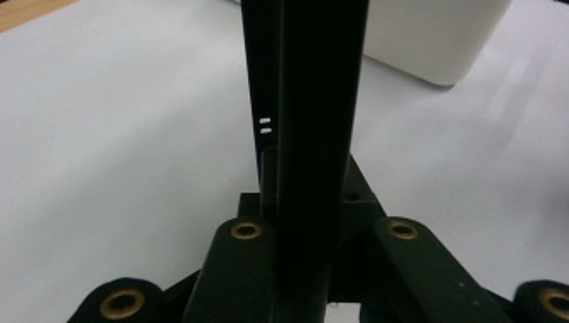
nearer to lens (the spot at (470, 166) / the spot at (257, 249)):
spot at (257, 249)
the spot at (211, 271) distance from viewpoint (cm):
6.3
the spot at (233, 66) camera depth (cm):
29.8
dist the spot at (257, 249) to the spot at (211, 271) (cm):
1.0
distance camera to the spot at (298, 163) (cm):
6.7
